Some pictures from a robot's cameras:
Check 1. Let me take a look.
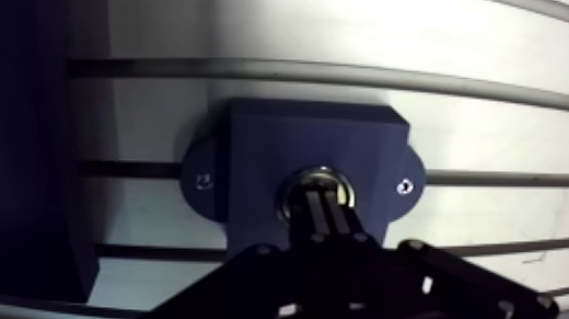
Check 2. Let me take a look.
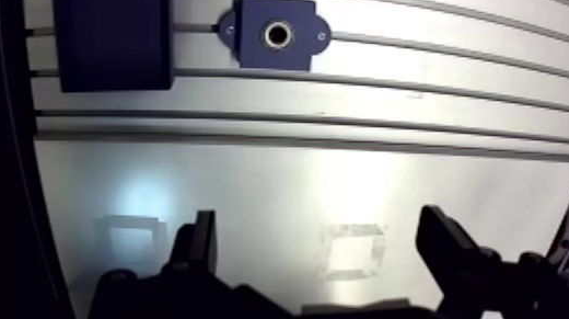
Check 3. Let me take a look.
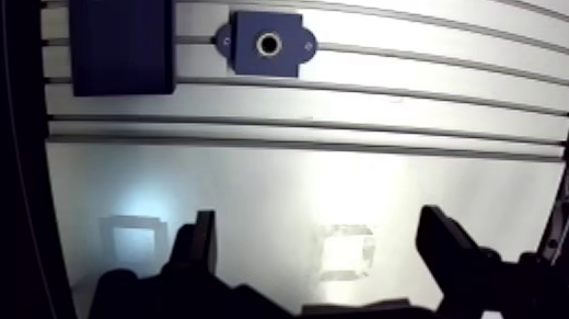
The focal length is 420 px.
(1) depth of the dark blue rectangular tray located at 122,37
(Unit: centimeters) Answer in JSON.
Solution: {"estimate_cm": 46}
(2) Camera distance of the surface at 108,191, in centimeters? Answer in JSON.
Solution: {"estimate_cm": 52}
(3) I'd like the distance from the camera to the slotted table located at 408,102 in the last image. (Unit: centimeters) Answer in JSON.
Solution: {"estimate_cm": 54}
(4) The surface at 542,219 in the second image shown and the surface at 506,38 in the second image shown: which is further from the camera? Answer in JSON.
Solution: {"estimate": "surface at 542,219 in the second image shown"}
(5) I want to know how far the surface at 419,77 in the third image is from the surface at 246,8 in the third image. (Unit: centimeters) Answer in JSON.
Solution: {"estimate_cm": 24}
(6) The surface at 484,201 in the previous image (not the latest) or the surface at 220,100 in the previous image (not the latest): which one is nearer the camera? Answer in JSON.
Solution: {"estimate": "surface at 220,100 in the previous image (not the latest)"}
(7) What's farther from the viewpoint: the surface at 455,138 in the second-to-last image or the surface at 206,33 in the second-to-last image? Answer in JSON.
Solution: {"estimate": "surface at 455,138 in the second-to-last image"}
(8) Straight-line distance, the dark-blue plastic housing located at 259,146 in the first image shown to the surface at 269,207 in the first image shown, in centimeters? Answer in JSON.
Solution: {"estimate_cm": 3}
